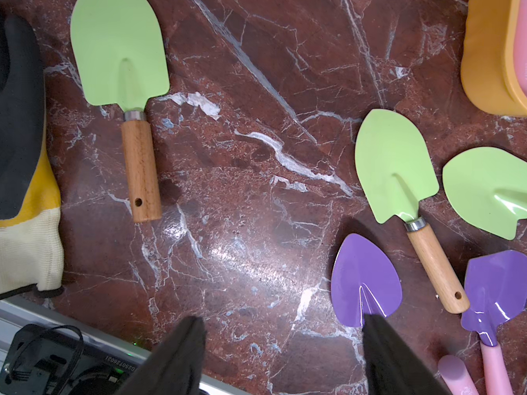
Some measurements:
If the pointed green shovel at <115, 30> slid steadily leftward across the picture while the purple shovel at <365, 283> stayed put, would their side-to-side gap shrink at first?
Answer:
No.
Splitting the image with a vertical line between the purple shovel at <365, 283> and the pointed green shovel at <115, 30>, is the pointed green shovel at <115, 30> in the right or left part?
Answer:
Left.
